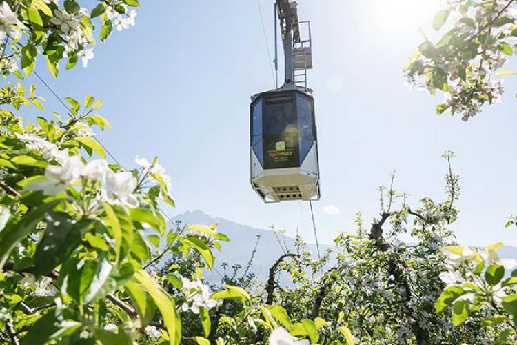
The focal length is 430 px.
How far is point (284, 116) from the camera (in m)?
3.098
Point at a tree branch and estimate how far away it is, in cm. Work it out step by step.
Pixel: (271, 277)
Opposite edges: (265, 303), (285, 254)
Span in pixels = √((285 − 265)² + (303 − 254)²) = 53 px
True span ≈ 35.0 cm
Distance = focal length × true span / span in pixels = 430 × 35.0 / 53 = 284.0 cm
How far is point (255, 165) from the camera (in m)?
3.100
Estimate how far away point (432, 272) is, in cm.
219.5
